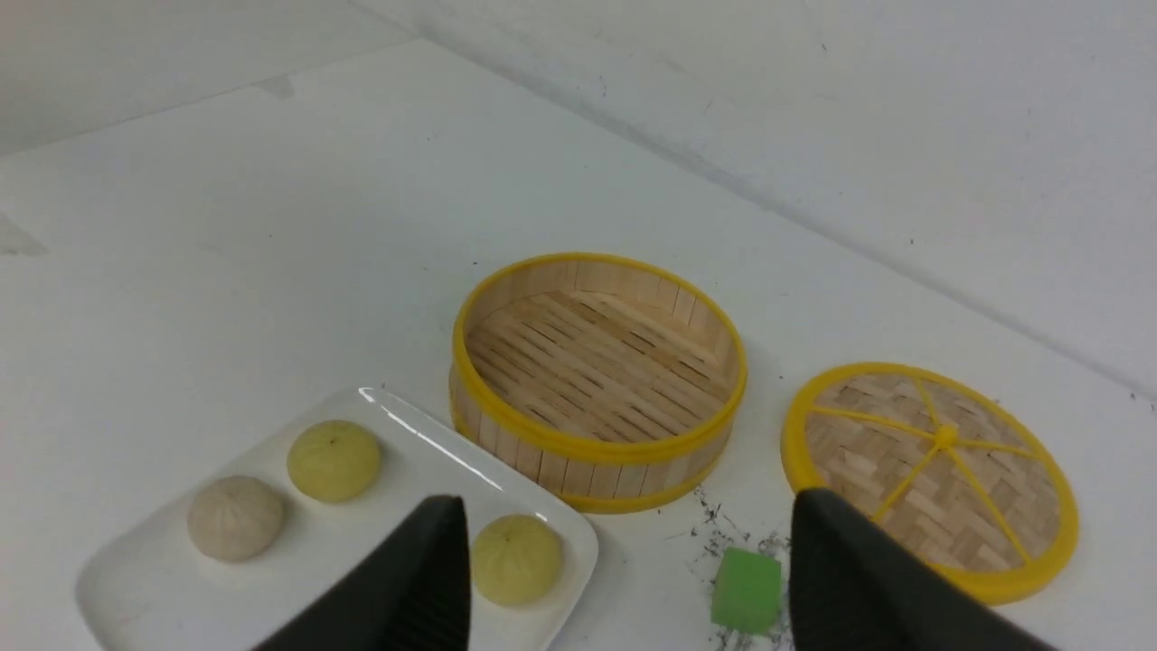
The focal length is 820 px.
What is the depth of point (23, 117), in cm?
85.7
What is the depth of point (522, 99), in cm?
105.4
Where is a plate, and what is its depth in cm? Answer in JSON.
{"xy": [126, 579], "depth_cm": 48.1}
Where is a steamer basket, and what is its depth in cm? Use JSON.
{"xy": [579, 471], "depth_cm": 54.6}
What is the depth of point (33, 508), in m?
0.510
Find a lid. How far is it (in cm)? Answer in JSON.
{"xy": [931, 479], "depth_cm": 59.2}
